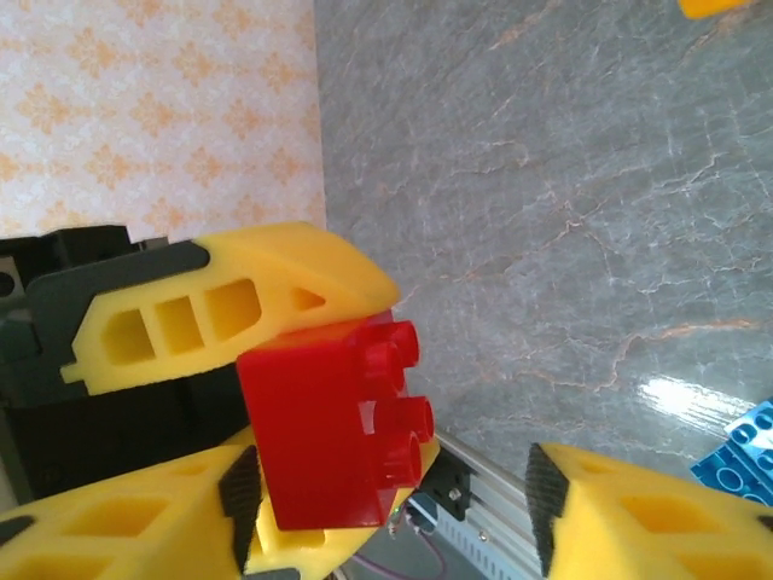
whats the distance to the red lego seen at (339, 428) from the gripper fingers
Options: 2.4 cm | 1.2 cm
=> 2.4 cm
